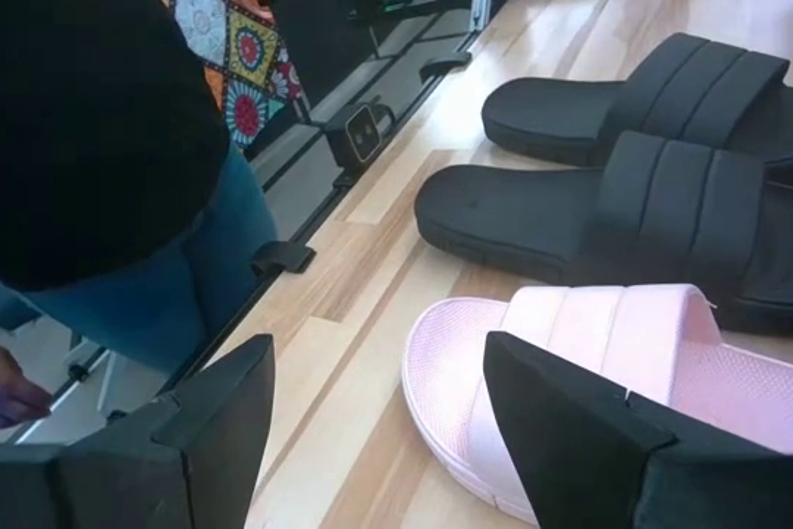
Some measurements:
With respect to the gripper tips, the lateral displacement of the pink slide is 10.6 cm to the right.
